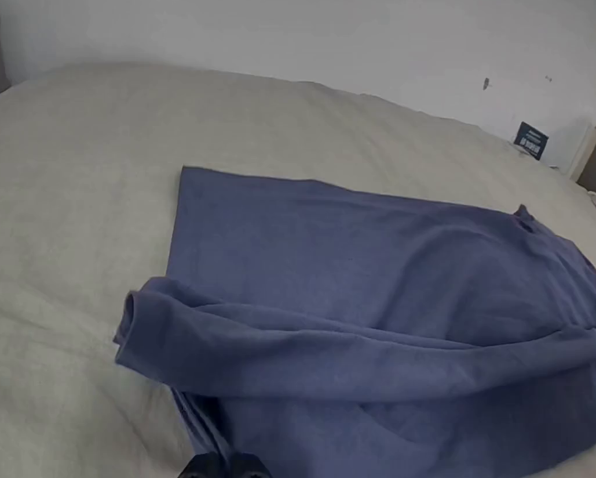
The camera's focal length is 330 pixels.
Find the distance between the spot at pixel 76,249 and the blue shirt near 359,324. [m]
0.219 m
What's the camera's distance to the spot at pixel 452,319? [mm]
249 mm
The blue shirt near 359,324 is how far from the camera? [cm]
22.1 cm
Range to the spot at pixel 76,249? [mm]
214 mm
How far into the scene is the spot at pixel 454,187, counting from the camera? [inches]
19.4 in
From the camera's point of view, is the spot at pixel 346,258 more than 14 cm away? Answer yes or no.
Yes
